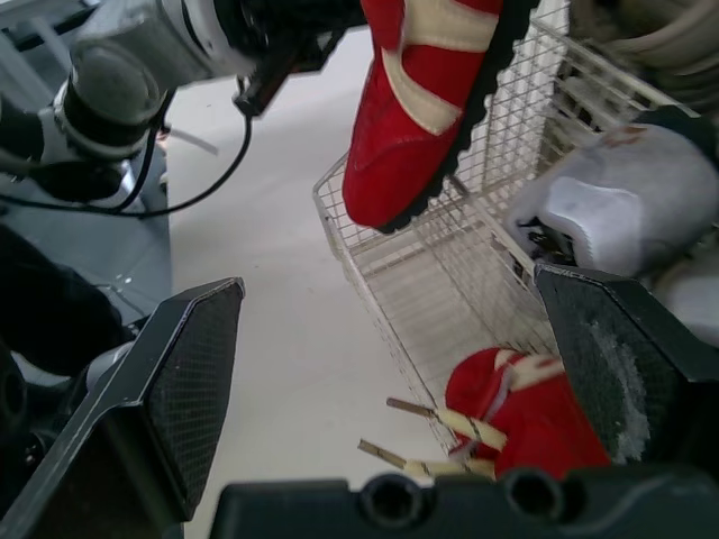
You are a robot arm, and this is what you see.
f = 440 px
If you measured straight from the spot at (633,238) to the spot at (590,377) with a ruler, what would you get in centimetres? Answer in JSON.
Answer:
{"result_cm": 8.6}
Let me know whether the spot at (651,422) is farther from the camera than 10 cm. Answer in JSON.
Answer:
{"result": false}
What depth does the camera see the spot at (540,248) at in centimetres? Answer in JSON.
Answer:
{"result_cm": 19.1}
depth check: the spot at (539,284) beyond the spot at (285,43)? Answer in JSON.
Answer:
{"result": false}
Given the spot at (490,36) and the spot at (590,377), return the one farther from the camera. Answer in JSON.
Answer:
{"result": "spot at (490,36)"}
